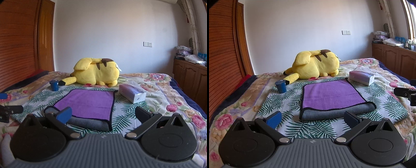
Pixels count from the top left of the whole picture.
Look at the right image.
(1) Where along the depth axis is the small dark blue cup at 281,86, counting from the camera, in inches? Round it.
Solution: 20 in
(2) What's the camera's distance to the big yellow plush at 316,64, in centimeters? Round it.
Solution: 71 cm
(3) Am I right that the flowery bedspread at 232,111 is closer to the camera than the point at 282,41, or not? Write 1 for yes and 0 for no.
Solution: 1
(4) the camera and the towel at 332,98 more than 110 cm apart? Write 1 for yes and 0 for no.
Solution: 0
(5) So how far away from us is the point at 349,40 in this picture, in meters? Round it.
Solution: 1.52 m
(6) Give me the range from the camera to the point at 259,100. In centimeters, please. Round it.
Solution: 52 cm
